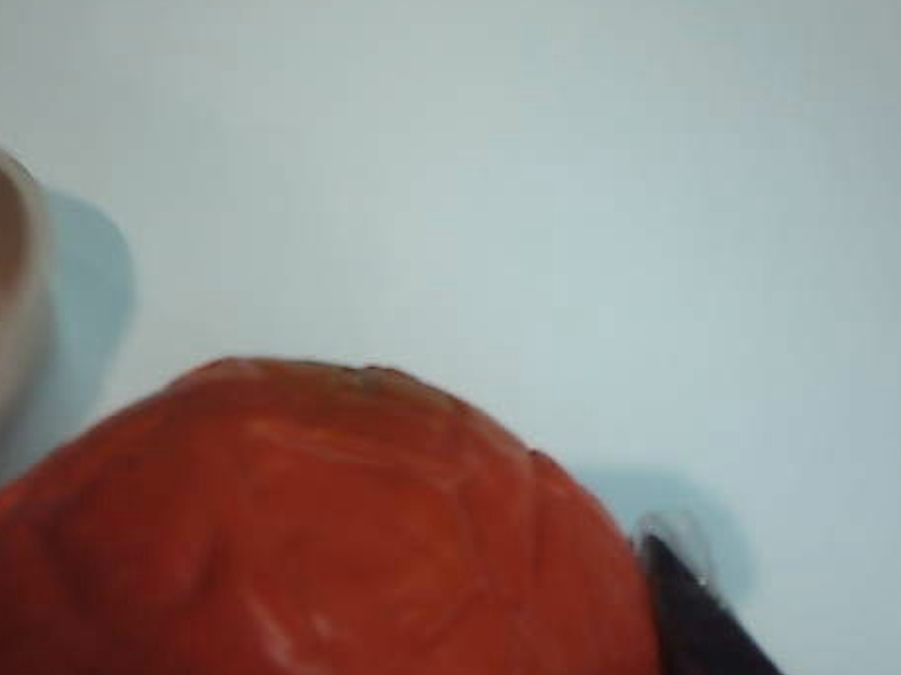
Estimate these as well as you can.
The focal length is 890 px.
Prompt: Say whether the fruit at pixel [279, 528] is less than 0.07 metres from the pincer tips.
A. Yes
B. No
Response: A

